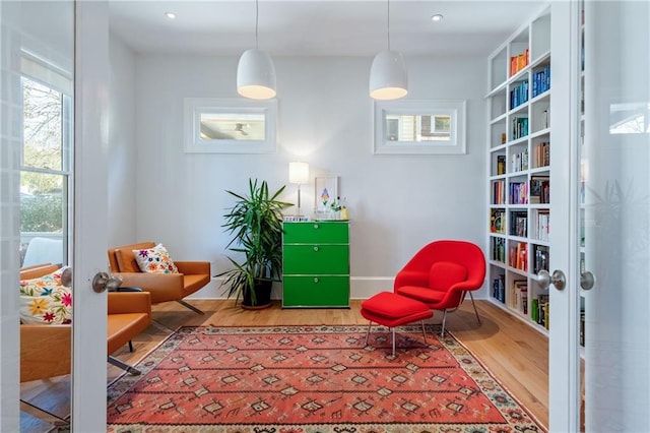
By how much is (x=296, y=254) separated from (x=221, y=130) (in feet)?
6.36

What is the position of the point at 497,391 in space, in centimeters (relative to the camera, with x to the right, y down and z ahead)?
(111, 113, 210)

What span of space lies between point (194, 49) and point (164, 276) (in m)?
2.80

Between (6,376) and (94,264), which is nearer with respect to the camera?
(6,376)

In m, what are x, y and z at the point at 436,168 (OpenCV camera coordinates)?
(1.46, -0.63, 4.27)

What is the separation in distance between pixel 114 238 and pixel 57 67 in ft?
11.0

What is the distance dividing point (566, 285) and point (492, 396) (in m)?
1.41

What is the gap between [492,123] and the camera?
4.12 meters

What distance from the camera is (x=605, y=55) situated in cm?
95

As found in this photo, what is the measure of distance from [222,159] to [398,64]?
2526mm

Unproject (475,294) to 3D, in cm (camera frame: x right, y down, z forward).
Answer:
(196, 101, 422)

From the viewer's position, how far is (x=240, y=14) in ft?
10.7

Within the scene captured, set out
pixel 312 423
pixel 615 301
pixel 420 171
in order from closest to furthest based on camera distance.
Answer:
pixel 615 301 < pixel 312 423 < pixel 420 171

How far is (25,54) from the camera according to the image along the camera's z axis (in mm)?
814

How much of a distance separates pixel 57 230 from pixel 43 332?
0.30m

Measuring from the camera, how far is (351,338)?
115 inches

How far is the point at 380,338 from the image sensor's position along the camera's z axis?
2916 millimetres

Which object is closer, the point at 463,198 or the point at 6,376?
the point at 6,376

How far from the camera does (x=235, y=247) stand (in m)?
4.24

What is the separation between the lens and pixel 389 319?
104 inches

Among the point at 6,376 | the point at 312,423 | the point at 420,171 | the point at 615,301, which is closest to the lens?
the point at 6,376

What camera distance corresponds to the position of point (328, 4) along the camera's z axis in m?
3.10
